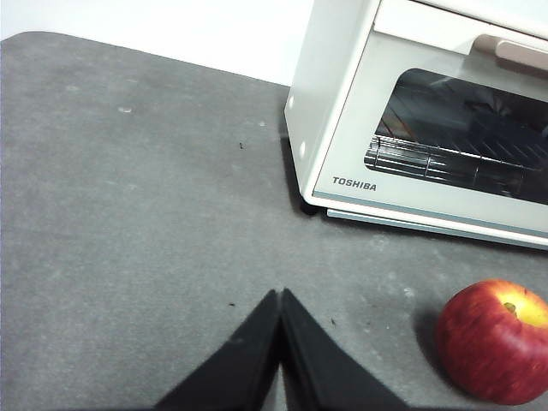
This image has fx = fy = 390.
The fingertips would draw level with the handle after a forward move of 0.17 m.
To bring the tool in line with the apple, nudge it right.
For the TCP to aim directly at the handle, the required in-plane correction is 0.15 m to the right and 0.08 m up.
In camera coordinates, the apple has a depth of 0.23 m.
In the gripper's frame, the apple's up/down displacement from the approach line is 0.08 m down.
